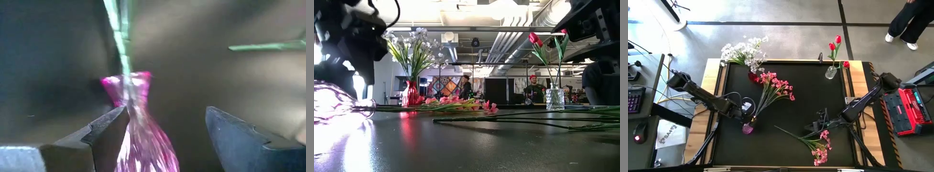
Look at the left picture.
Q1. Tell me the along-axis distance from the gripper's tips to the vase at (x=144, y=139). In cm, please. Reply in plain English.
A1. To be level with the vase at (x=144, y=139), the gripper must still advance 0.7 centimeters.

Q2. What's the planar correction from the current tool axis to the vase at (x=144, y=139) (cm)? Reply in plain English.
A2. Lining up the fingers on the vase at (x=144, y=139) means moving them 1.8 centimeters left and 2.7 centimeters down.

